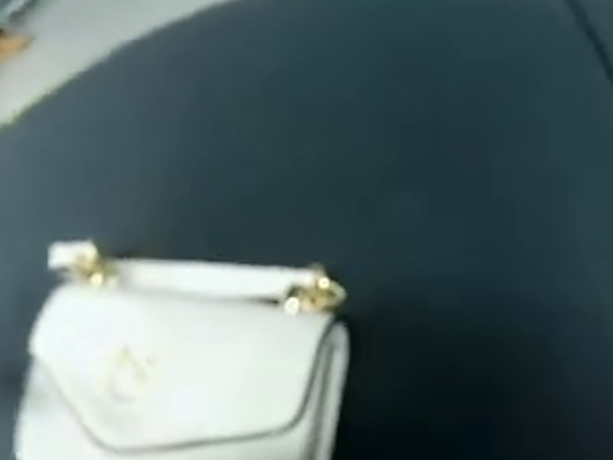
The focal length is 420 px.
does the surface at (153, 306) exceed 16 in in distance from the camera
No
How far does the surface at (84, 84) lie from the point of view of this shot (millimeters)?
I'd say 400 mm.
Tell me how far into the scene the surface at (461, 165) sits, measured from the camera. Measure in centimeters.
23.5 cm, roughly.
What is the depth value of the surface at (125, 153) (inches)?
13.2 in from the camera.
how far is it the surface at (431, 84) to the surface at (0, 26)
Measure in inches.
That's roughly 151.6 in.
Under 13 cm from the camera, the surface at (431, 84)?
No
